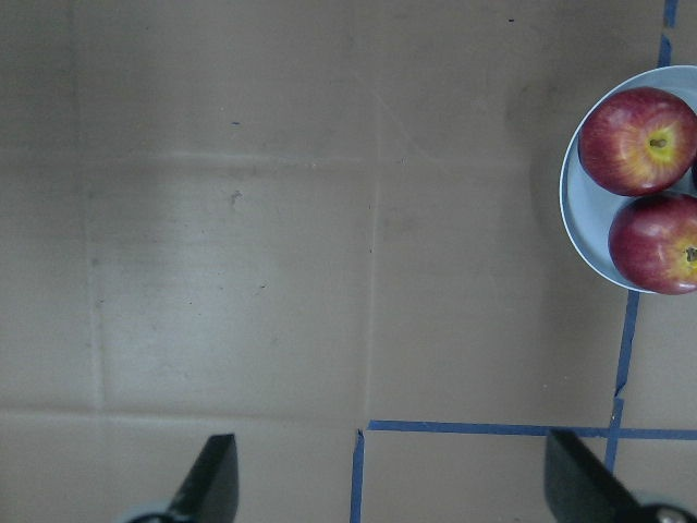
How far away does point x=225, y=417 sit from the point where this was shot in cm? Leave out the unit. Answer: 47.1
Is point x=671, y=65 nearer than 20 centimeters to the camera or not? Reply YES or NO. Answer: NO
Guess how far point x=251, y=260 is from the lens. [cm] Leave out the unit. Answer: 44.5
